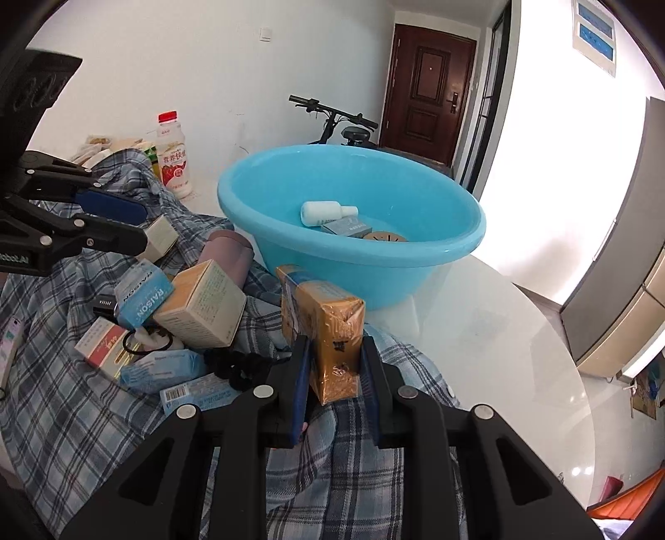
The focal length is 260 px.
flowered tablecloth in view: no
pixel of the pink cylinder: (226, 257)
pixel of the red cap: (168, 117)
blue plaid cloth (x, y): (374, 477)
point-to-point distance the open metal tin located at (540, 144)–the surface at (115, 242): no open metal tin visible
